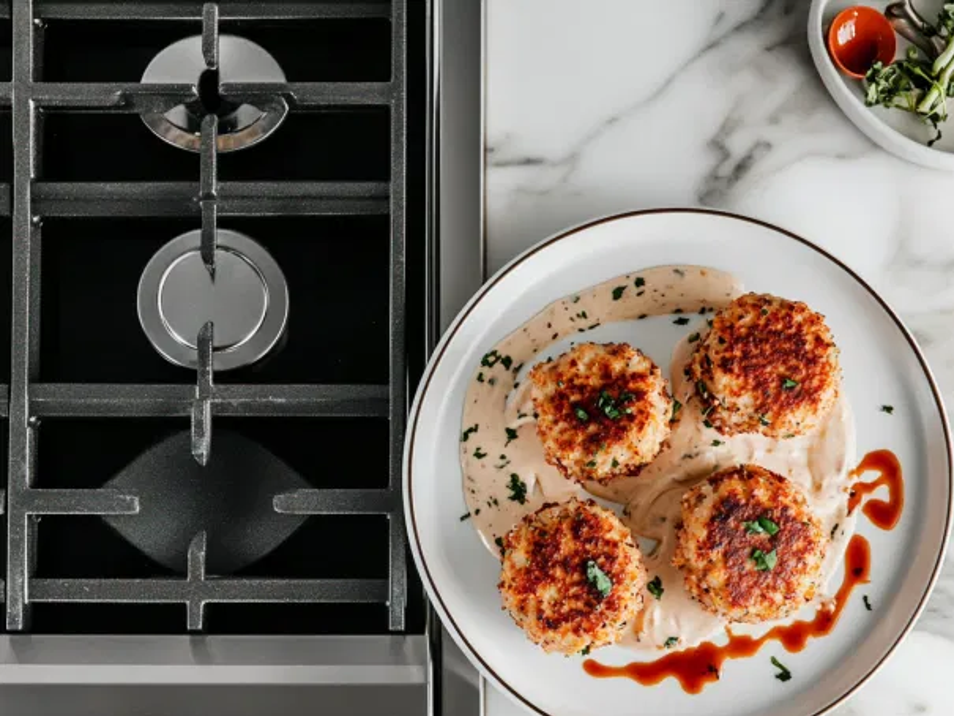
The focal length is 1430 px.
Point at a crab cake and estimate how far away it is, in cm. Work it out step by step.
Position in the image: (749, 544)
Opposite edges: (718, 472), (781, 617)
Apparent size = sqrt((781 - 718)**2 + (617 - 472)**2) = 158 px
Physical size ~ 7.7 cm
Depth = focal length * physical size / apparent size = 1430 * 7.7 / 158 = 69.7 cm
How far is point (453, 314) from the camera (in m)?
0.717
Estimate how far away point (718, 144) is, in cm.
73.8
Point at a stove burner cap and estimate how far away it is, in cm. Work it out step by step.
Position in the image: (213, 300)
Opposite edges: (137, 297), (287, 305)
Apparent size = sqrt((287 - 137)**2 + (305 - 297)**2) = 150 px
Physical size ~ 7.3 cm
Depth = focal length * physical size / apparent size = 1430 * 7.3 / 150 = 69.6 cm
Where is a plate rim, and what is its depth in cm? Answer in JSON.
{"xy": [415, 533], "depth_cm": 69.1}
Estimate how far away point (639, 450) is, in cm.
69.2
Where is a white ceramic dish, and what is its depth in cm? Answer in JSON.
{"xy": [749, 678], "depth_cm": 72.3}
